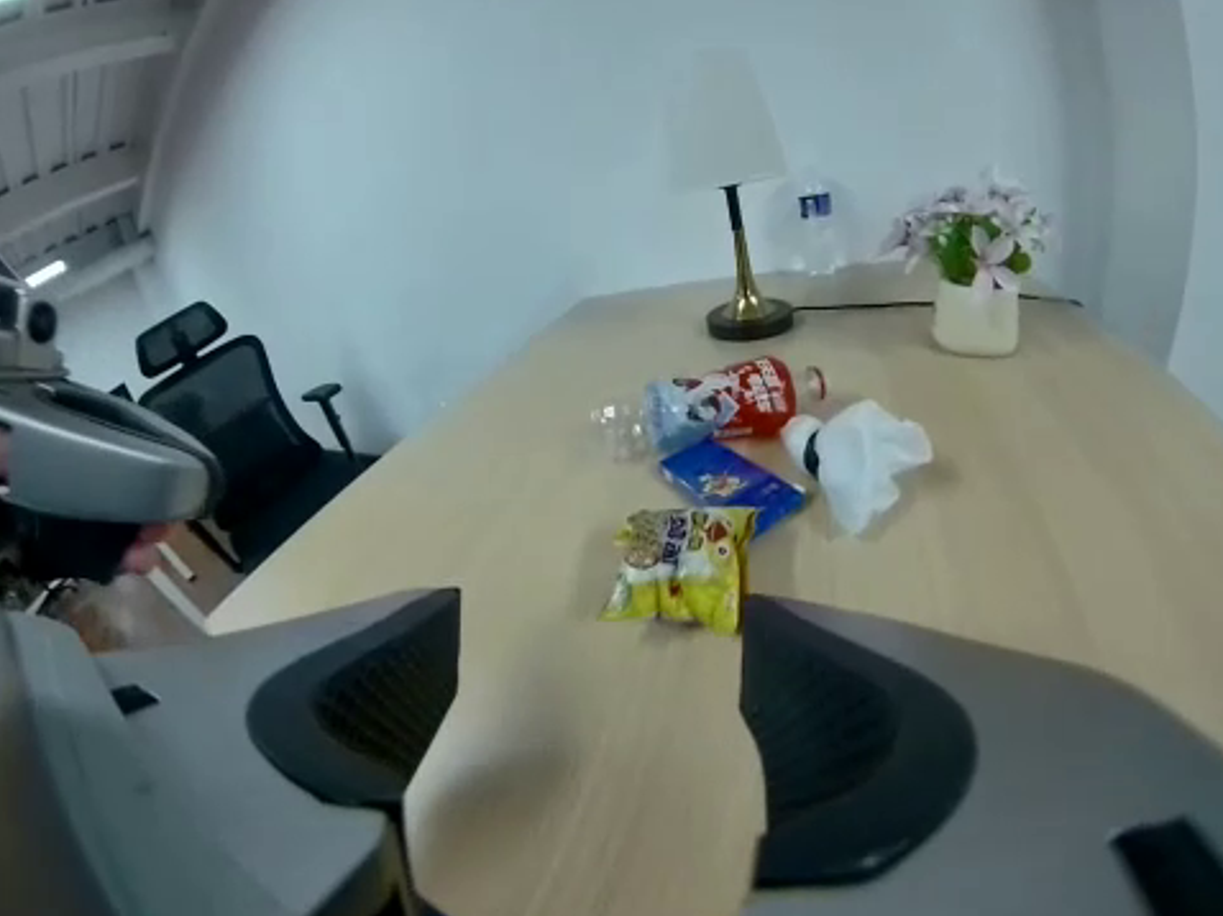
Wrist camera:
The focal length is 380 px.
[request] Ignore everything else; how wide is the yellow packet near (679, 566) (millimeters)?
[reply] 65 mm.
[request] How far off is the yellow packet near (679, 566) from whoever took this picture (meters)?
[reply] 0.192 m.
